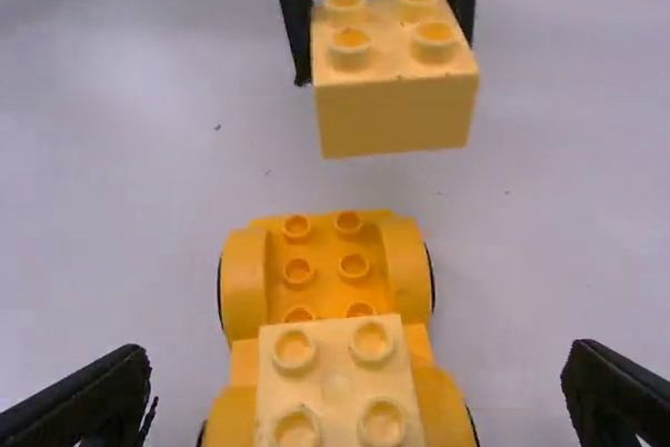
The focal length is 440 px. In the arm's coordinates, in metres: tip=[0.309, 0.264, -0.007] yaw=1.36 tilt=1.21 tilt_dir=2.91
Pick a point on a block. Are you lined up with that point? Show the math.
Block: at (393, 102)
Going straight down, the gripper lands at: (360, 367)
Offset right in the image: about 0.005 m
Offset up in the image: about 0.033 m
Image right, in the arm's axes = (cos(yaw), sin(yaw)) = (cos(1.36), sin(1.36)) = (0.209, 0.978)
Image up, in the arm's axes = (-sin(yaw), cos(yaw)) = (-0.978, 0.209)
Move = offset right * image right + offset up * image up = 0.005 * (0.209, 0.978) + 0.033 * (-0.978, 0.209) = (-0.031, 0.012) m
Goal = tip + move = (0.309, 0.264) + (-0.031, 0.012) = (0.278, 0.276) m
Length of the move = sqrt((-0.031)^2 + 0.012^2) = 0.033 m
Lined up (within 0.02 m)? 0.033 >= 0.02, so no
